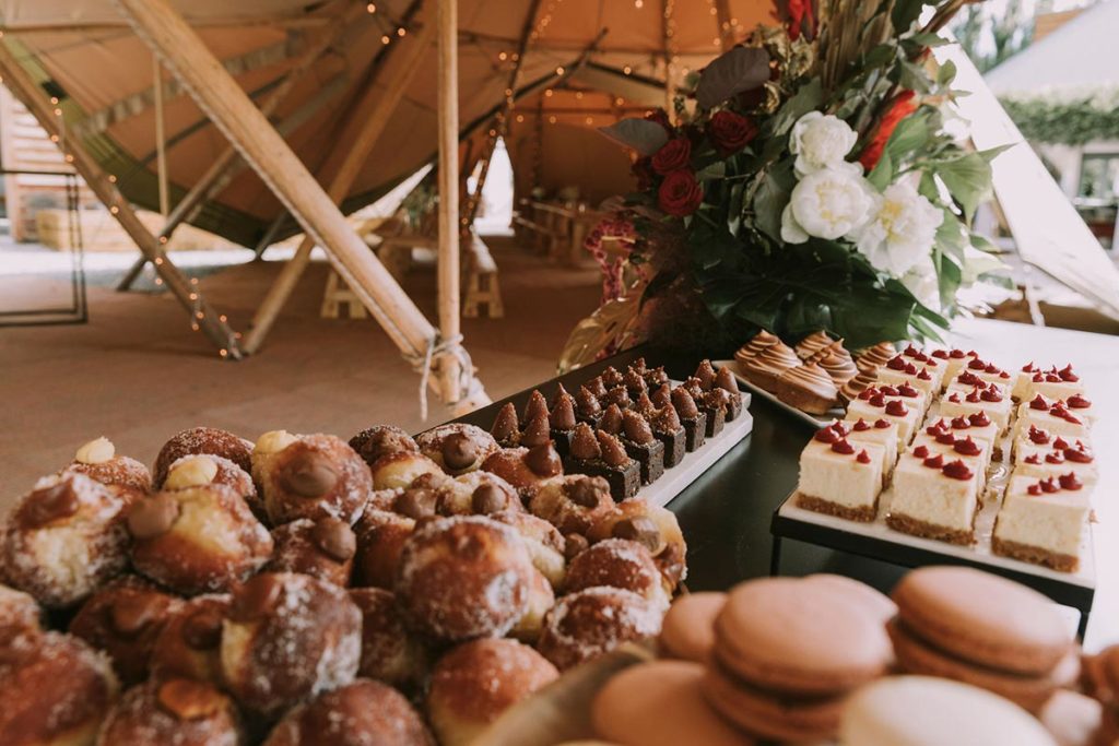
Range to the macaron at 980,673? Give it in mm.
The depth is 305 mm.
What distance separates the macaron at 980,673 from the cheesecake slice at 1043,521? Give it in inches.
I'd say 10.5 in.
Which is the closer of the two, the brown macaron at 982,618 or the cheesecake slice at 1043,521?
The brown macaron.
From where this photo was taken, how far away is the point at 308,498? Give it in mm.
Somewhere near 451 mm.
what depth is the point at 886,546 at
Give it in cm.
The camera is 56.6 cm from the point at 886,546.
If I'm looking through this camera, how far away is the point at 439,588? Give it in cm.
Around 38.8 cm.
